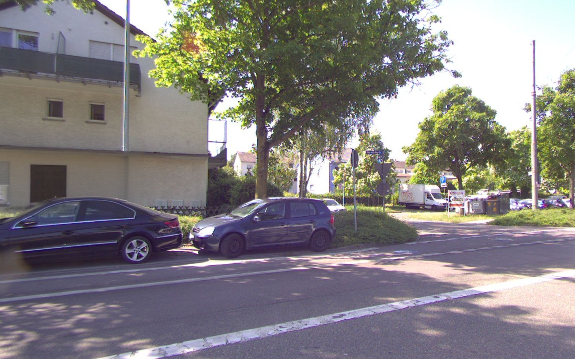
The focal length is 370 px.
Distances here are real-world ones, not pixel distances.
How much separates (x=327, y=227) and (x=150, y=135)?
11.1 metres

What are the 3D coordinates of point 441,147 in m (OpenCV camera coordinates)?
(11.57, -2.29, 26.74)

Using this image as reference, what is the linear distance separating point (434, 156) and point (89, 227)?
2395 centimetres

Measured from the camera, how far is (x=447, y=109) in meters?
25.6

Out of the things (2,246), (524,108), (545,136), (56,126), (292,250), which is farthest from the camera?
(524,108)

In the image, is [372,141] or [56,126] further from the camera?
[372,141]

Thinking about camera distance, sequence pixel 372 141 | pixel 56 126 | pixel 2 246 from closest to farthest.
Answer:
pixel 2 246 → pixel 56 126 → pixel 372 141

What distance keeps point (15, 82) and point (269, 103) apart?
11221 mm

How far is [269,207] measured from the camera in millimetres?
11426

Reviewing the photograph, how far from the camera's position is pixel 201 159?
18.7 metres

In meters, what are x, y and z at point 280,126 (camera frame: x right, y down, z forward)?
(-0.22, -1.91, 13.82)

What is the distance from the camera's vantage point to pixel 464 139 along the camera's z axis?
29126mm

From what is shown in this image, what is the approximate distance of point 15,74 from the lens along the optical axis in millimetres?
15470

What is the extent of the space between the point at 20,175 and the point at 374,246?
15.2m

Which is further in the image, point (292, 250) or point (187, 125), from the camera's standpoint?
point (187, 125)

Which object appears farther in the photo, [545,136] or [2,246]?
[545,136]

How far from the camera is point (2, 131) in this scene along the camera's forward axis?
637 inches

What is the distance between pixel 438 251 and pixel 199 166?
42.0 ft

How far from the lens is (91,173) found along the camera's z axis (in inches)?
676

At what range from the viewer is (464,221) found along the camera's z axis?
2037 cm

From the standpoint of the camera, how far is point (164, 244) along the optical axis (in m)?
8.87

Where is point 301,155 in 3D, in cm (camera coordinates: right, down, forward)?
(82, -133, 2115)

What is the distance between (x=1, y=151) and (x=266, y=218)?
1311cm
